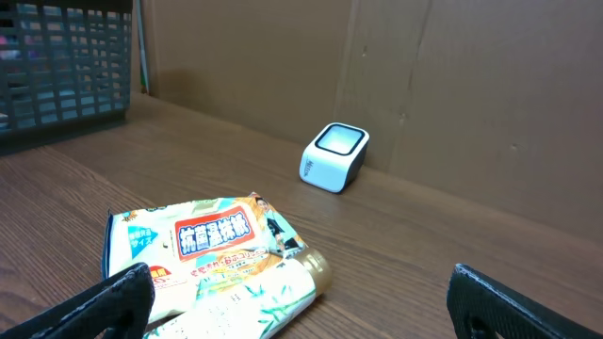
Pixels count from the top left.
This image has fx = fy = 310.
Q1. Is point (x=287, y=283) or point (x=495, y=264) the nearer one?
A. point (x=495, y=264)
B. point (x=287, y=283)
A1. B.

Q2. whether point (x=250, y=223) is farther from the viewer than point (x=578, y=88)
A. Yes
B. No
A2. B.

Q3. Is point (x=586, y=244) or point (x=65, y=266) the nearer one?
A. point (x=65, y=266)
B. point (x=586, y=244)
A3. A.

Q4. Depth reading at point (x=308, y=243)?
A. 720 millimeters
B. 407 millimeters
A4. B.

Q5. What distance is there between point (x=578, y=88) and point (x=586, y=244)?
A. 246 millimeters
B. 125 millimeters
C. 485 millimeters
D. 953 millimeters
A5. A.

